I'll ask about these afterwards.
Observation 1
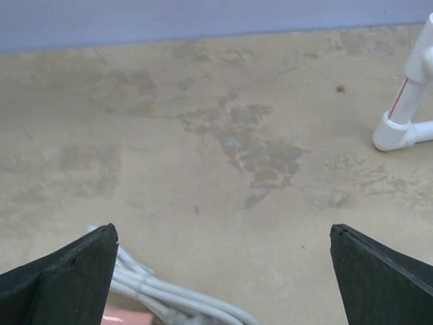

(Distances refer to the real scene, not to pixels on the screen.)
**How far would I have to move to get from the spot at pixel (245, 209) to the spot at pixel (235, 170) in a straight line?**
5.5 centimetres or so.

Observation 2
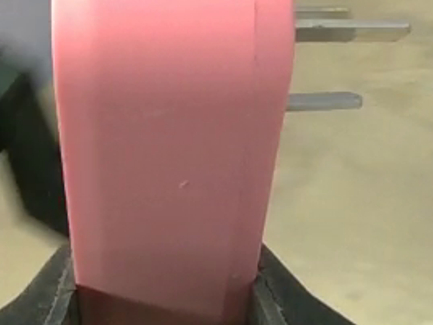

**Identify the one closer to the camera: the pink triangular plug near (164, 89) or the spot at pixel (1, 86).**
Going with the pink triangular plug near (164, 89).

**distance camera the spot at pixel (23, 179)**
I'd estimate 26.5 centimetres.

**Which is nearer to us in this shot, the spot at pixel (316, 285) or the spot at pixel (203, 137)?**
The spot at pixel (203, 137) is nearer the lens.

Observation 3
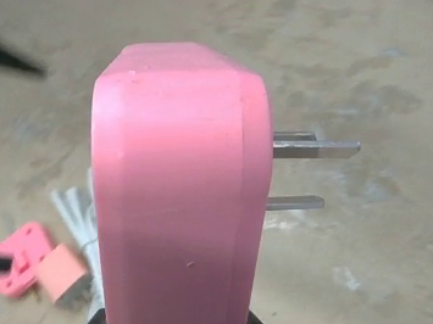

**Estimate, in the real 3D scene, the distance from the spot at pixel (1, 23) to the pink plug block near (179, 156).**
Close to 70.0 centimetres.

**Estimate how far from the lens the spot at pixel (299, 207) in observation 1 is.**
Close to 40.2 centimetres.

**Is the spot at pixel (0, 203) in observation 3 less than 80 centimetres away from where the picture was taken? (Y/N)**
Y

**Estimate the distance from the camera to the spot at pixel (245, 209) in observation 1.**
Somewhere near 40.0 centimetres.

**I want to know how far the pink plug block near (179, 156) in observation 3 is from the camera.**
Roughly 8.4 centimetres from the viewpoint.

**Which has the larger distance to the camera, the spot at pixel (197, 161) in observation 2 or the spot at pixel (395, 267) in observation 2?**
The spot at pixel (395, 267) in observation 2.

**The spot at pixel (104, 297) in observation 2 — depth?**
Maybe 11.0 centimetres.

